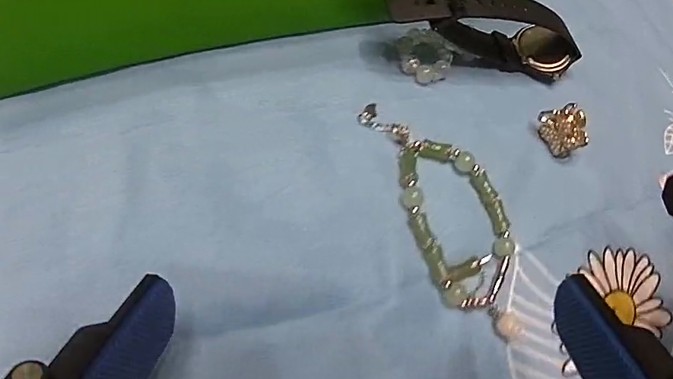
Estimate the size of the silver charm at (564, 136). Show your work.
True size ≈ 2.1 cm
Edges: (556, 108), (570, 153)
Apparent size = √((570 − 556)² + (153 − 108)²) = 47 px
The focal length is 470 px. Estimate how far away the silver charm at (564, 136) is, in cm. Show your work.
Depth = focal length × true size ÷ apparent size = 470 × 2.1 ÷ 47 = 21.0 cm
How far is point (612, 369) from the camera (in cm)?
7.6
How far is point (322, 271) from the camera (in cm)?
14.7
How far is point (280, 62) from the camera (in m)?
0.187
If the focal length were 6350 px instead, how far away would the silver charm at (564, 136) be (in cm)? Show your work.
Depth = focal length × true size ÷ apparent size = 6350 × 2.1 ÷ 47 = 283.7 cm
